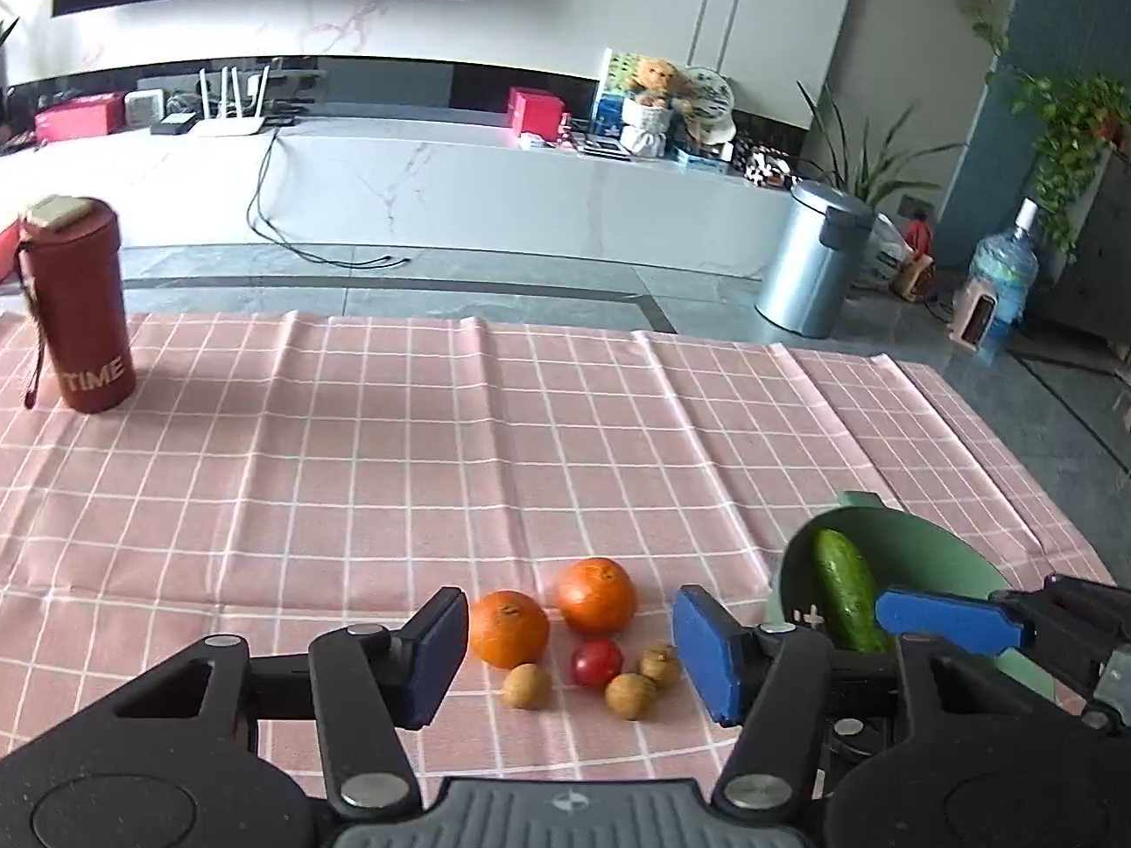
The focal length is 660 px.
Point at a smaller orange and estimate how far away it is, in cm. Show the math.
Location: (509, 628)
Edges: (507, 669), (510, 591)
Size in the image = √((510 − 507)² + (669 − 591)²) = 78 px
Real size ≈ 4.1 cm
Distance = focal length × real size ÷ size in the image = 660 × 4.1 ÷ 78 = 34.7 cm
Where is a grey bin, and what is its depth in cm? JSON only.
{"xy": [811, 273], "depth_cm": 160.9}
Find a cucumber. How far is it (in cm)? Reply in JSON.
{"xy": [850, 589], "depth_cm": 33.6}
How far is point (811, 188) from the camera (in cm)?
154.9
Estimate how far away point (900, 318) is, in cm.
203.7
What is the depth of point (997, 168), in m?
2.089
